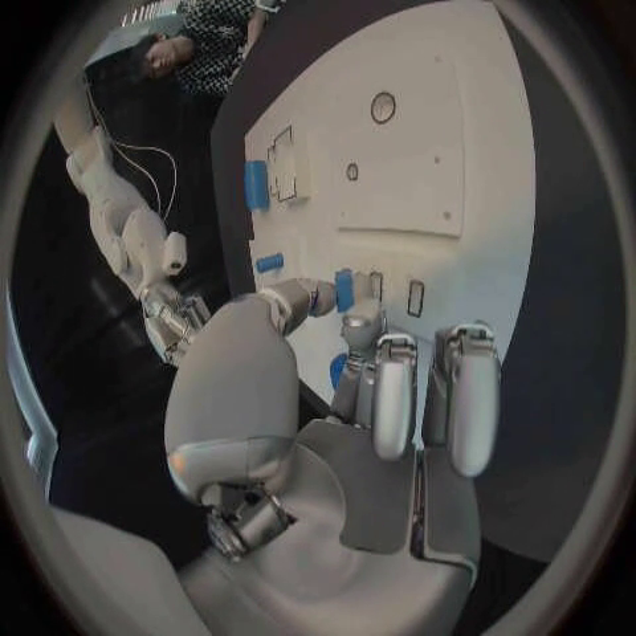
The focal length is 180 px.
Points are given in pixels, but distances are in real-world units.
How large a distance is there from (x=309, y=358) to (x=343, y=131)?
23.7 centimetres

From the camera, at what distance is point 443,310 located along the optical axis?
11.9cm

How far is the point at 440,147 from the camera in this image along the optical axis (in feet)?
0.273

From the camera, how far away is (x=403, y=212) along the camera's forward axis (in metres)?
0.116

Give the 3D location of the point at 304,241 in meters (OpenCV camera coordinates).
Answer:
(-0.019, -0.073, 0.204)

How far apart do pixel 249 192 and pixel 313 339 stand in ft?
0.632

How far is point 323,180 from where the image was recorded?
0.157m

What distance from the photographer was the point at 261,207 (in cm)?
23.2

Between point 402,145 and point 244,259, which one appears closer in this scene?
point 402,145

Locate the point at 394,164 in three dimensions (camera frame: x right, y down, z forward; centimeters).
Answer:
(5.5, -9.2, 10.8)

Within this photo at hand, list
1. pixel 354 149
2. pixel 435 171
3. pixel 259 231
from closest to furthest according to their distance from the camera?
pixel 435 171 < pixel 354 149 < pixel 259 231

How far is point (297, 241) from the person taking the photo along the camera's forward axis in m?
0.211

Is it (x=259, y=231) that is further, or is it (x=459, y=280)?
(x=259, y=231)

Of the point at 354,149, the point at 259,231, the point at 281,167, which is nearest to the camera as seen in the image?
the point at 354,149

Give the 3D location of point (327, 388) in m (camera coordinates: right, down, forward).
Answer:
(0.011, 0.084, 0.264)

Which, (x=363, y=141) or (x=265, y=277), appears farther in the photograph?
(x=265, y=277)

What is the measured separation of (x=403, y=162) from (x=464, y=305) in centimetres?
9.5

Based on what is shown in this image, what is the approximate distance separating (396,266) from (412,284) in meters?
0.017

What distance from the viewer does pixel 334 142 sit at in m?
0.134

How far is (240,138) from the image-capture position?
24.0 cm

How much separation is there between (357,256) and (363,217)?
2.9 cm

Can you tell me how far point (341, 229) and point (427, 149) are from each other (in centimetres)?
9.4

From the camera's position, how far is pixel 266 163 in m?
0.210
